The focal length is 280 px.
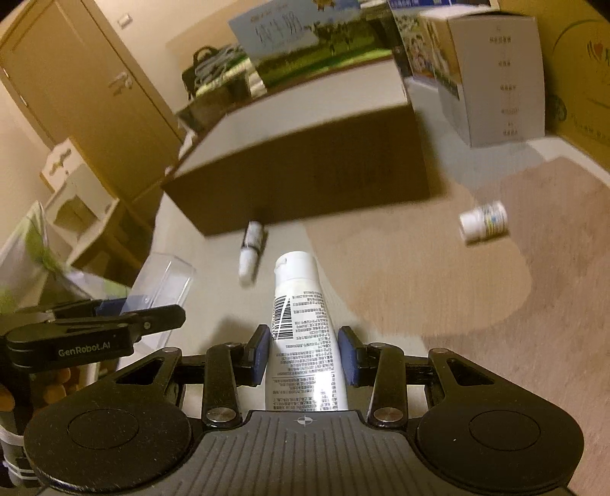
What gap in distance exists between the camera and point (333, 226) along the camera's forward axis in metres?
0.33

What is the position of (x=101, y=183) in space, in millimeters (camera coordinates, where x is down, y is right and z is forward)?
(-466, -1157, 1289)

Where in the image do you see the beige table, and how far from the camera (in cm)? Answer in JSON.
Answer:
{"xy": [439, 290], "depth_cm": 22.6}

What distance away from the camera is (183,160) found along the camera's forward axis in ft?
1.33

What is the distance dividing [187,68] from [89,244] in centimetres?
110.2

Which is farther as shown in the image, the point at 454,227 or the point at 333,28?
the point at 333,28

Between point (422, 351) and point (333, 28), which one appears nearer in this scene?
point (422, 351)

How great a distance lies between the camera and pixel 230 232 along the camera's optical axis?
0.41 m

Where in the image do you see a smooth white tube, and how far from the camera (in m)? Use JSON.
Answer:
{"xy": [301, 336], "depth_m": 0.126}

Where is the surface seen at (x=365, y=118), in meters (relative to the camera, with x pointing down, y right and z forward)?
(-0.135, 0.058, 0.234)

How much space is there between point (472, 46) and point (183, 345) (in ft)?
1.62

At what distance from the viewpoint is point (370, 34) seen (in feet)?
1.52

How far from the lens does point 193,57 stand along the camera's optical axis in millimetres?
1247

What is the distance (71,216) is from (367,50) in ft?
5.65

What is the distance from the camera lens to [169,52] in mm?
1215

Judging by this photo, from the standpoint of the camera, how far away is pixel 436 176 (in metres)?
0.31

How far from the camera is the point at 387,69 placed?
371mm

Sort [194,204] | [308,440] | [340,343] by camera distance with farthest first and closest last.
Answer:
1. [194,204]
2. [340,343]
3. [308,440]

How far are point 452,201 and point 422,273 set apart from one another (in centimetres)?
10.1
